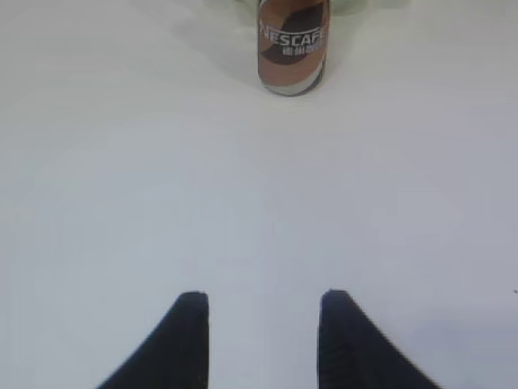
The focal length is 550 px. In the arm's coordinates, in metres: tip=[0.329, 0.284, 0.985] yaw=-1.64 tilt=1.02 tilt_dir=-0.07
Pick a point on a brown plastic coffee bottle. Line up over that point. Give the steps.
Brown plastic coffee bottle: pixel (293, 11)
Spot straight below the gripper: below the image
Offset right in the image ≈ 0.025 m
Offset up in the image ≈ 0.300 m
Image right, in the arm's axes = (cos(yaw), sin(yaw)) = (cos(-1.64), sin(-1.64)) = (-0.069, -0.998)
Image up, in the arm's axes = (-sin(yaw), cos(yaw)) = (0.998, -0.069)
Move = offset right · image right + offset up · image up = 0.025 · (-0.069, -0.998) + 0.300 · (0.998, -0.069) = (0.298, -0.046) m
New position = tip + move = (0.329, 0.284) + (0.298, -0.046) = (0.627, 0.238) m
Distance to move = √(0.298² + (-0.046)²) = 0.302 m
Lined up before the move (within 0.02 m)? 0.302 ≥ 0.02, so no
